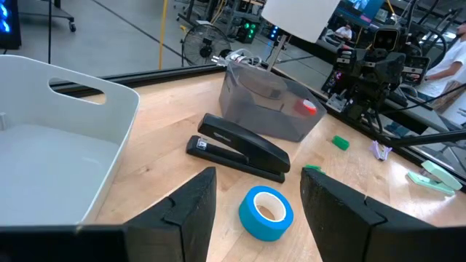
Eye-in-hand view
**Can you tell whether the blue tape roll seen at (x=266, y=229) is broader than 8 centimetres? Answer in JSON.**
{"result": false}

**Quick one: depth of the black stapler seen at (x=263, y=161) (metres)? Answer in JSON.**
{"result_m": 0.345}

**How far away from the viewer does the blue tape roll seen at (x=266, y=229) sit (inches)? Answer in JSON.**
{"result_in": 10.1}

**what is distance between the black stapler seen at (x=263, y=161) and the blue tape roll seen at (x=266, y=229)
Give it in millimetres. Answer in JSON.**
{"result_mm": 110}

